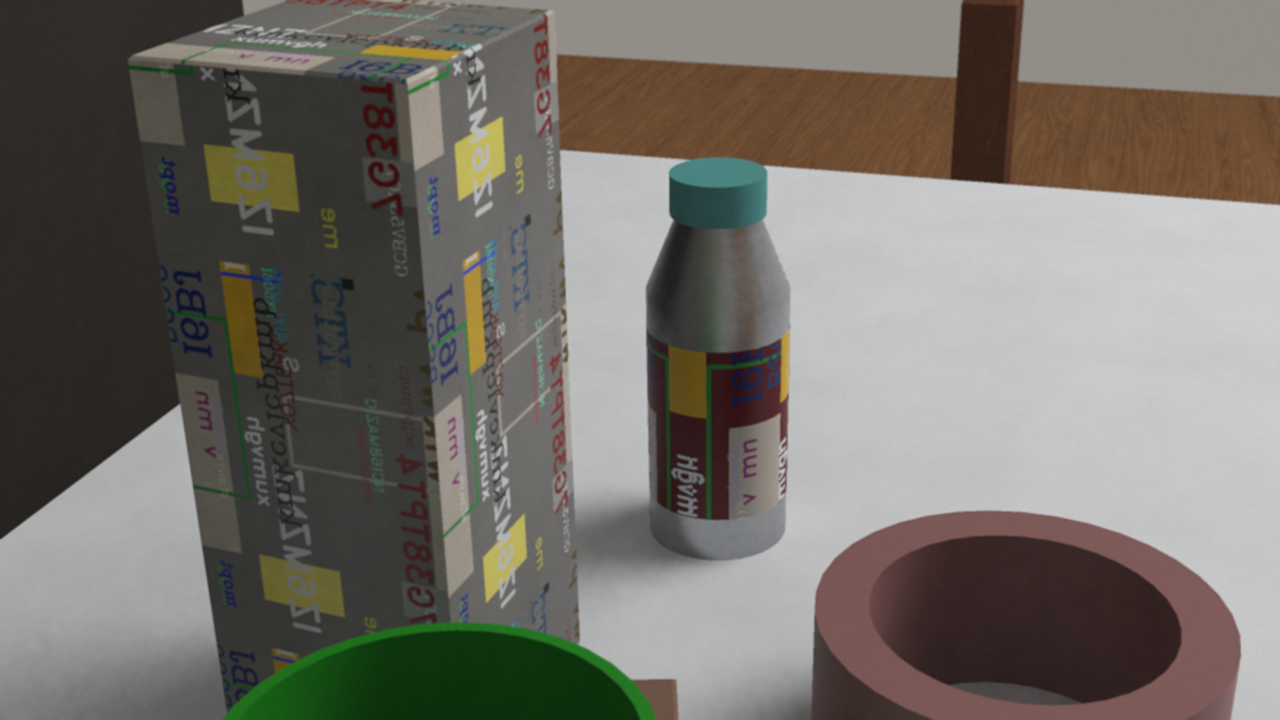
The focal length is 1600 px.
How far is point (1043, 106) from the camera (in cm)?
434.9
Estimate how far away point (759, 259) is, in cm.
48.5
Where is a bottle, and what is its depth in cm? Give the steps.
Pixel: (718, 367)
Edges: (718, 158), (718, 560)
Size in pixels = 560 - 158 = 402 px
Real size: about 12.8 cm
Depth = focal length * real size / size in pixels = 1600 * 12.8 / 402 = 50.9 cm
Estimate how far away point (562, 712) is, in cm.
33.5
